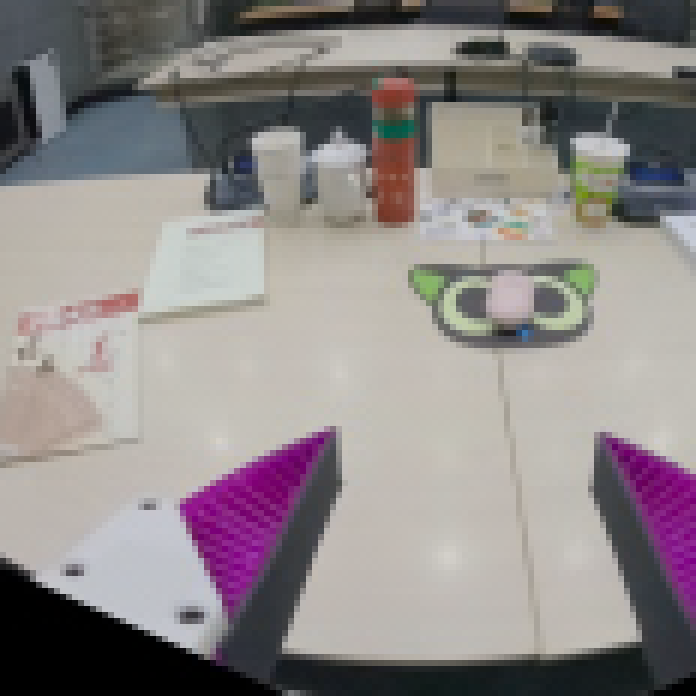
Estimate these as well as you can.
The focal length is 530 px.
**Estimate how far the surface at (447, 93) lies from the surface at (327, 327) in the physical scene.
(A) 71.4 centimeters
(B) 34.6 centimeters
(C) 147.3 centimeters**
(C)

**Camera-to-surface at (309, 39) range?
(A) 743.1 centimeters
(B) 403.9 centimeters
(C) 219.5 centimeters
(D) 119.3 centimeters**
(C)

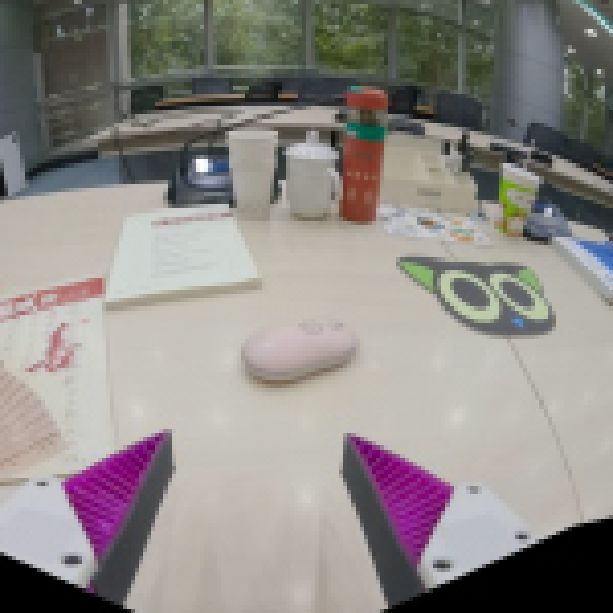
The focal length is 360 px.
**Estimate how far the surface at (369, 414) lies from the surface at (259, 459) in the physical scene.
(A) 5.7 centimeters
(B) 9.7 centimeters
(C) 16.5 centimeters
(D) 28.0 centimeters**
(B)

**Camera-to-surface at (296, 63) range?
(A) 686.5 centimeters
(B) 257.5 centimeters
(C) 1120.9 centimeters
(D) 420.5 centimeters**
(D)

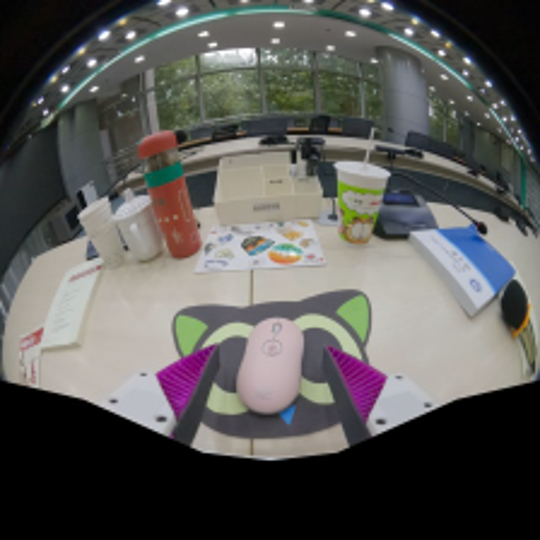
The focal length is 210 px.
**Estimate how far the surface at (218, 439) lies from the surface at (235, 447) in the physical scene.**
1.7 centimeters

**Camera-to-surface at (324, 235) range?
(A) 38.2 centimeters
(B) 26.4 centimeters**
(A)

